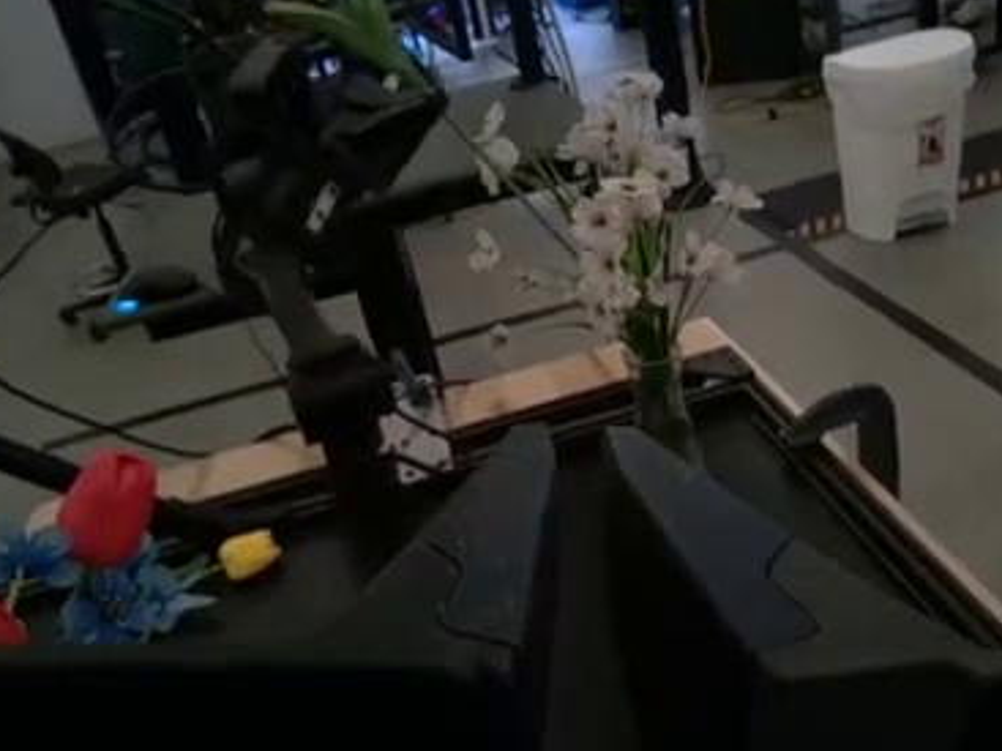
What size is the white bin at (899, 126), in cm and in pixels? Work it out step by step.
True size ≈ 62.8 cm
Edges: (895, 36), (924, 225)
Size in pixels = √((924 - 895)² + (225 - 36)²) = 191 px
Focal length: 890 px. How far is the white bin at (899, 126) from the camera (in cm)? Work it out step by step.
Depth = focal length × true size / size in pixels = 890 × 62.8 / 191 = 292.6 cm
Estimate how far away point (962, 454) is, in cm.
194.6
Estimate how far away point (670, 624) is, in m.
0.079
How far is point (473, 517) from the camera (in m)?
0.078
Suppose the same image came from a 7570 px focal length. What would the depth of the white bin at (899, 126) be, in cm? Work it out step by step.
Depth = focal length × true size / size in pixels = 7570 × 62.8 / 191 = 2489.0 cm
